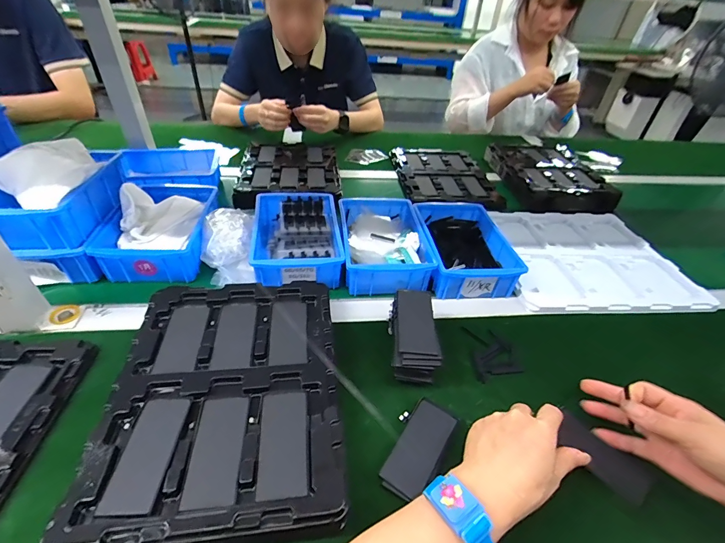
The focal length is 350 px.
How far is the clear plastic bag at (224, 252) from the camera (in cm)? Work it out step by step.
Endpoints: (222, 207), (222, 287)
Physical size ≈ 12.4 cm
Size in the image = 287 - 207 = 80 px
Distance from the camera = focal length · physical size / size in the image = 350 · 12.4 / 80 = 54.2 cm
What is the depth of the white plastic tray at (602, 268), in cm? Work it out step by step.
Endpoints: (488, 213), (716, 309)
Physical size ≈ 45.9 cm
Size in the image = √((716 - 488)² + (309 - 213)²) = 247 px
Distance from the camera = focal length · physical size / size in the image = 350 · 45.9 / 247 = 65.0 cm
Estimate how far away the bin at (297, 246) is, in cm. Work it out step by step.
Endpoints: (249, 257), (345, 257)
Physical size ≈ 16.0 cm
Size in the image = 345 - 249 = 96 px
Distance from the camera = focal length · physical size / size in the image = 350 · 16.0 / 96 = 58.3 cm
